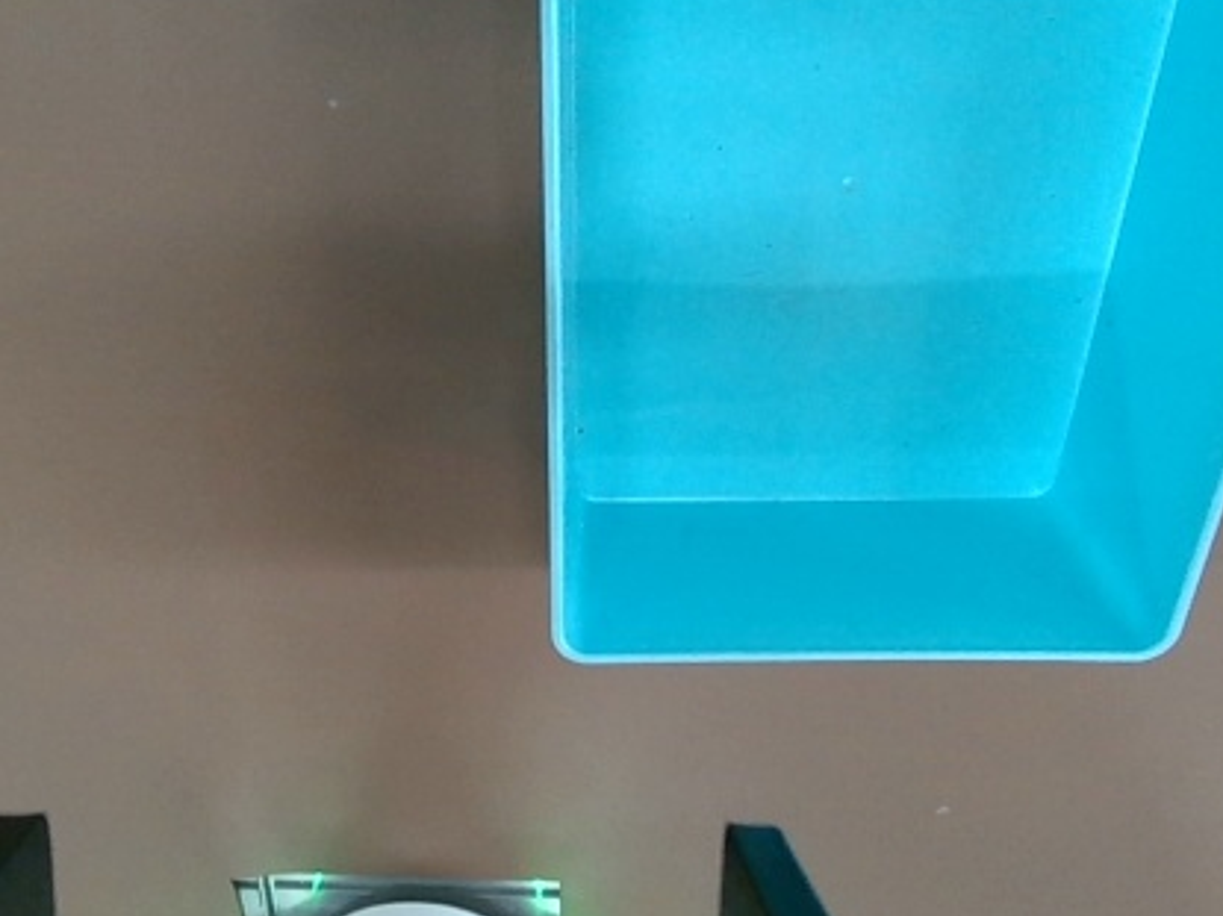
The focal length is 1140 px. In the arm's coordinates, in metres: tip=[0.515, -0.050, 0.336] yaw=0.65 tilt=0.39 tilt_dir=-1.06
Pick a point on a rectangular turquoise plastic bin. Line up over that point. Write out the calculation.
Rectangular turquoise plastic bin: at (968, 42)
Where the gripper would land: (482, 181)
Gap right in the image ≈ 0.181 m
Gap up in the image ≈ 0.055 m
Image right, in the arm's axes = (cos(yaw), sin(yaw)) = (cos(0.65), sin(0.65)) = (0.796, 0.605)
Image up, in the arm's axes = (-sin(yaw), cos(yaw)) = (-0.605, 0.796)
Move = gap right · image right + gap up · image up = 0.181 · (0.796, 0.605) + 0.055 · (-0.605, 0.796) = (0.111, 0.153) m
Target = tip + move = (0.515, -0.050) + (0.111, 0.153) = (0.626, 0.103) m
Distance to move = √(0.111² + 0.153²) = 0.189 m
Lined up already (within 0.02 m)? 0.189 ≥ 0.02, so no
